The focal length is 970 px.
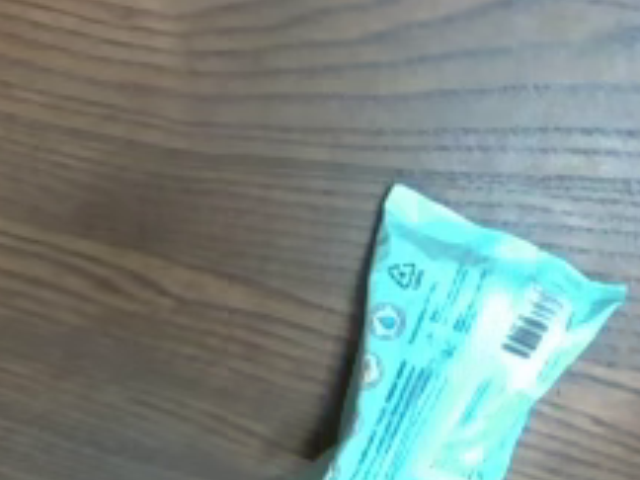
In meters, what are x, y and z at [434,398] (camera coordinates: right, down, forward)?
(0.037, 0.055, 0.338)

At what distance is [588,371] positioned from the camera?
0.366 meters

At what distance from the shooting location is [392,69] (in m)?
0.364

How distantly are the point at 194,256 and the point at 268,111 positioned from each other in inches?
2.37

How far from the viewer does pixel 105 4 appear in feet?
1.192

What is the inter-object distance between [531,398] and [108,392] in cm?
15.5

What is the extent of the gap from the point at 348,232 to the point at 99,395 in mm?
114

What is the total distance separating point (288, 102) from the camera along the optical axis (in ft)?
1.194

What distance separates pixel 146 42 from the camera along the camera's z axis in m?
0.364

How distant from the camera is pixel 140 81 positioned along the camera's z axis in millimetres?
364

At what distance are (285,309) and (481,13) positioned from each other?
125 mm

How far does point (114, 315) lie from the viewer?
36.6 centimetres

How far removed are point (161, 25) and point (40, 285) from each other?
4.30 inches

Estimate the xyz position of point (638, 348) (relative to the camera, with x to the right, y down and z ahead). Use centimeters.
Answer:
(11.0, 3.9, 36.6)

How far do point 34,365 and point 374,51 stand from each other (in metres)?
0.175

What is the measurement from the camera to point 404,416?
33.6 cm

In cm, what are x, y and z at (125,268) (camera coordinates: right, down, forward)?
(-7.5, 1.1, 36.5)

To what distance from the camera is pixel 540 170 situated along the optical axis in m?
0.364
